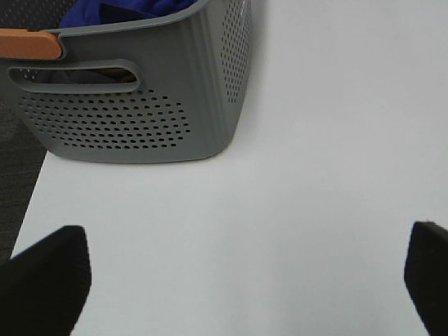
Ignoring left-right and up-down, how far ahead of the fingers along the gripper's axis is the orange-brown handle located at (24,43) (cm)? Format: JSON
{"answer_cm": 23.0}
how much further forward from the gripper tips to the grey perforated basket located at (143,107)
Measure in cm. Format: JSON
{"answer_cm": 27.4}
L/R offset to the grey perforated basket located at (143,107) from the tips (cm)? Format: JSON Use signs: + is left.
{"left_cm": 9.6}
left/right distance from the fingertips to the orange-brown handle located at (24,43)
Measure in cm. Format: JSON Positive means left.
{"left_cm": 17.3}
